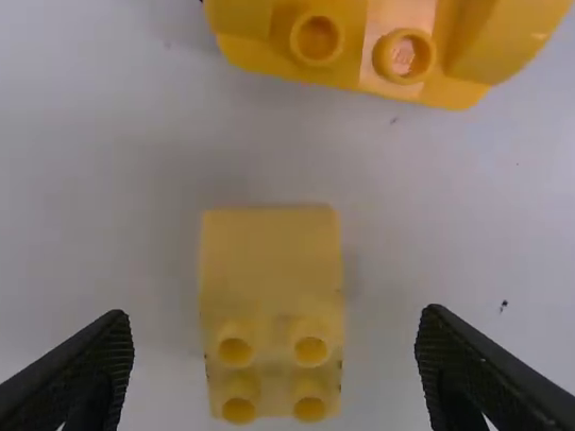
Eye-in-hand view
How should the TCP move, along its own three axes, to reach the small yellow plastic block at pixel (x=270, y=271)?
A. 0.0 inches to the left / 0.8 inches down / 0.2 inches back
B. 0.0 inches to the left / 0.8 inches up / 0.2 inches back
B
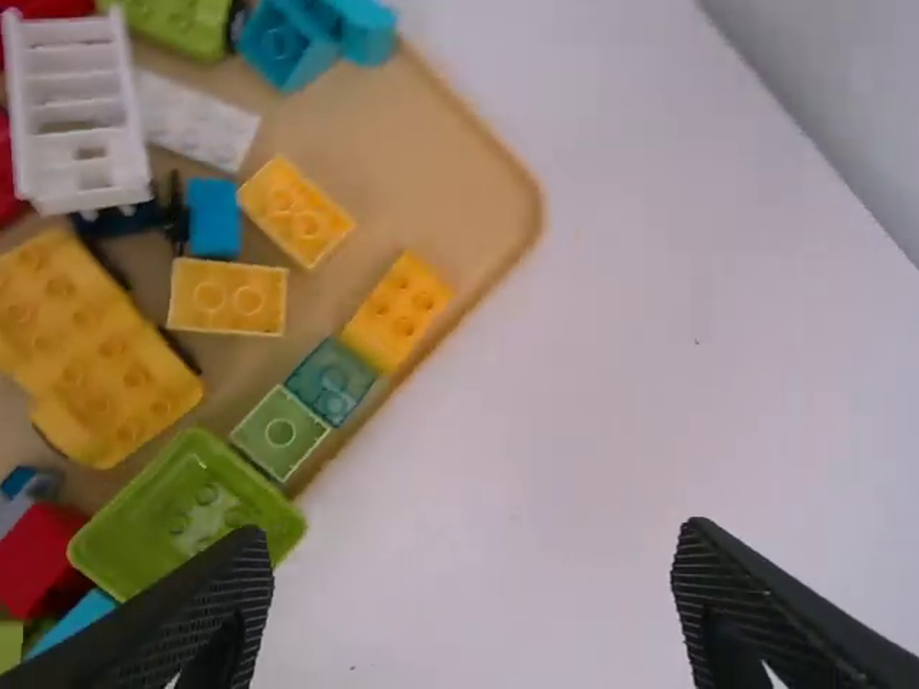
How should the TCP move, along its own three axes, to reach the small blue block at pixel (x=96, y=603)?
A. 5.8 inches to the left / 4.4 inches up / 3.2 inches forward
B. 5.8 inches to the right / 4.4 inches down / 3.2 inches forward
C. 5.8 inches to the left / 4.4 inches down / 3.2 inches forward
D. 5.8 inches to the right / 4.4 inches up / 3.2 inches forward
C
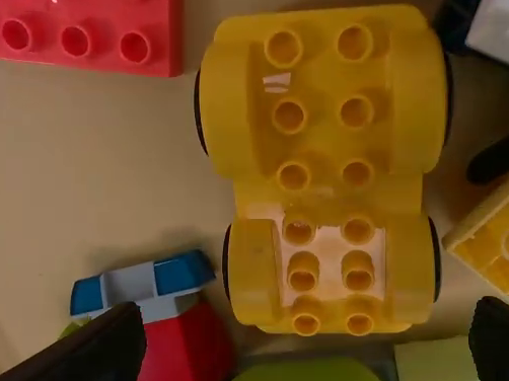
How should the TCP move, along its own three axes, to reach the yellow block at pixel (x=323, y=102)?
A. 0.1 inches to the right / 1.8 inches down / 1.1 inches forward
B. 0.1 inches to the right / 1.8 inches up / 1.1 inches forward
B
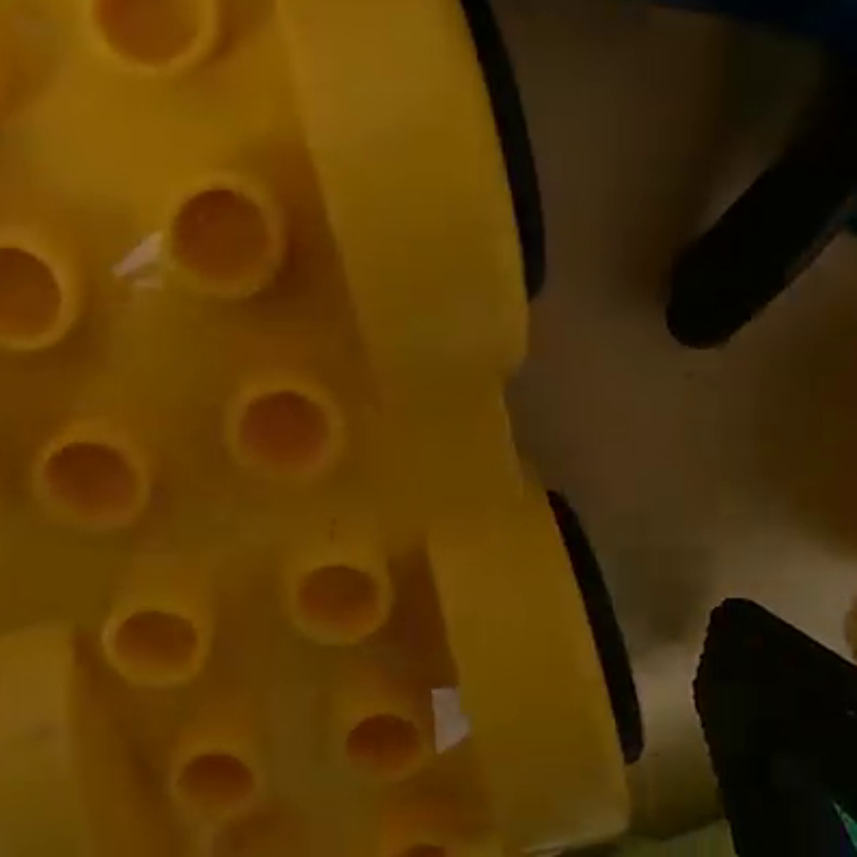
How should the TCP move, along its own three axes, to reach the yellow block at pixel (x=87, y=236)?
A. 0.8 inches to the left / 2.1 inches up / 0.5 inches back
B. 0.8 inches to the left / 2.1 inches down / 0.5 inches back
A
